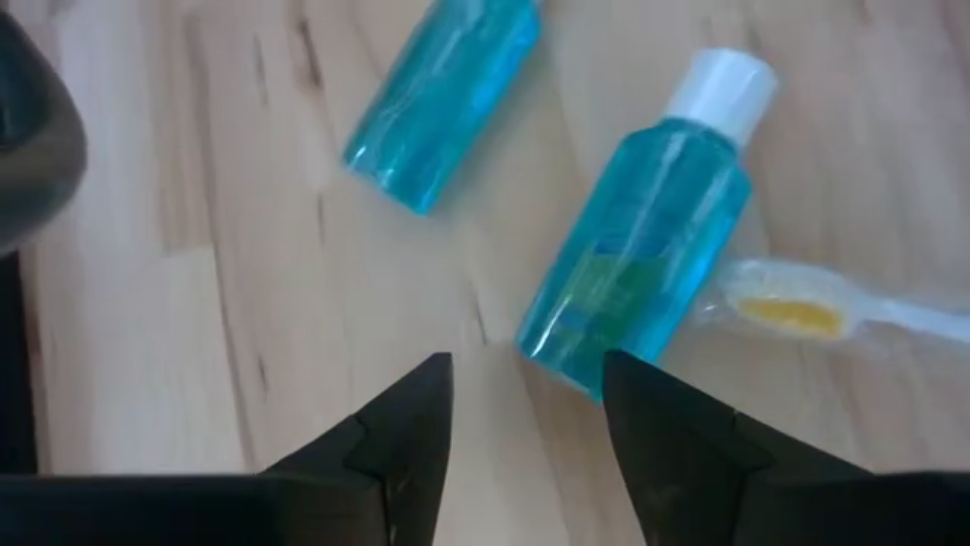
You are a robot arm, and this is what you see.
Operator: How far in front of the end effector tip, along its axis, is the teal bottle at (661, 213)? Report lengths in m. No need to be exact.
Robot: 0.02 m.
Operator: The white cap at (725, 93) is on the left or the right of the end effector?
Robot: Right.
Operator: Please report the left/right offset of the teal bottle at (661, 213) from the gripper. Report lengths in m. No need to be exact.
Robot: 0.03 m right.
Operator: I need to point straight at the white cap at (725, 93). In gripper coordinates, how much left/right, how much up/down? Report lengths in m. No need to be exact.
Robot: 0.05 m right / 0.06 m up.
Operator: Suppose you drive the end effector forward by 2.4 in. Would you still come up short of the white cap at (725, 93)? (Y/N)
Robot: N.
